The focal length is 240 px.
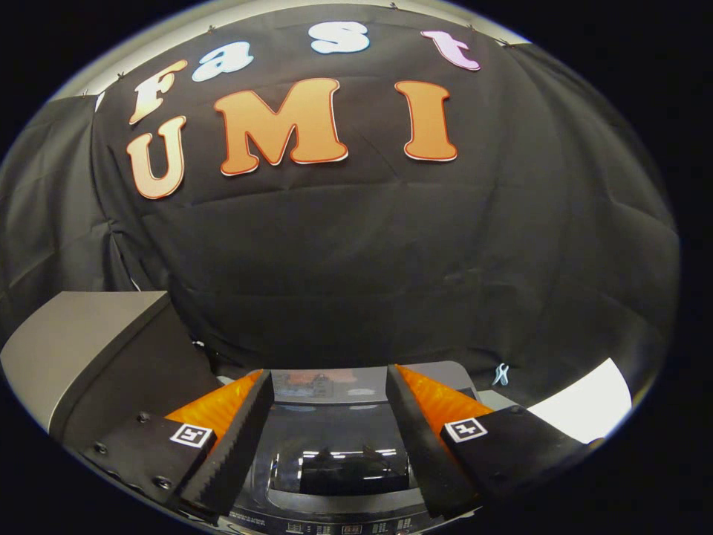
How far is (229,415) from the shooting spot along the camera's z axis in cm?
7.7

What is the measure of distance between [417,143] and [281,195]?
45.1 centimetres

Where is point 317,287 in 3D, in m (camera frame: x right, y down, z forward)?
(-0.138, 0.080, 0.859)

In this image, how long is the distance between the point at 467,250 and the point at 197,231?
3.188 ft

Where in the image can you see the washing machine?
[337, 446]

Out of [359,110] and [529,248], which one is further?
[529,248]

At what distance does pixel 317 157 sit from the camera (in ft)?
2.091

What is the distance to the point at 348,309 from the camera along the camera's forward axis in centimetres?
90.7

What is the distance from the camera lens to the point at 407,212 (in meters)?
0.721

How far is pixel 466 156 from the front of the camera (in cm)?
62.9

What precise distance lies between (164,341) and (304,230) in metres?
0.582

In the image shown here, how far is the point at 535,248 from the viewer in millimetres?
768

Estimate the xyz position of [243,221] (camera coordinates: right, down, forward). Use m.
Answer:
(-0.372, -0.179, 0.736)

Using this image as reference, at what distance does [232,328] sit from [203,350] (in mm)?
425

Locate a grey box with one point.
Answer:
[77,342]

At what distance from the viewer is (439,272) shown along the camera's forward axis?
823 mm

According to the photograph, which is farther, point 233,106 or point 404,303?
point 404,303

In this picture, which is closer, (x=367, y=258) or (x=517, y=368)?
(x=367, y=258)

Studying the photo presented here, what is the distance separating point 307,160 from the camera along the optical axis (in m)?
0.642
